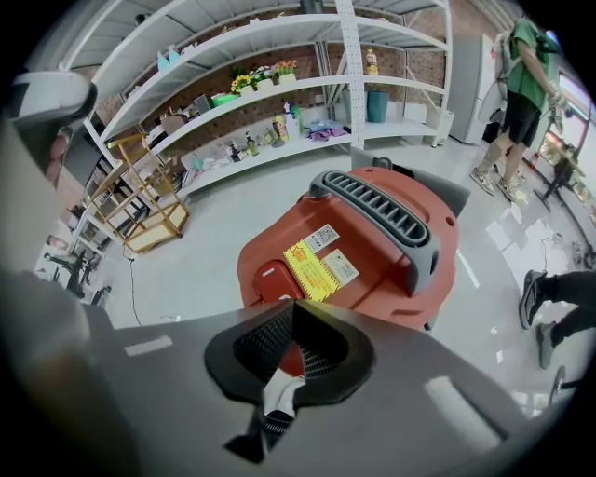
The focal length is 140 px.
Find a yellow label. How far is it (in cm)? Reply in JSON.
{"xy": [315, 279], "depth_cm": 12.1}
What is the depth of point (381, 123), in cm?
94.5
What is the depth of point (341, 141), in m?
0.868
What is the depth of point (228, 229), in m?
0.797
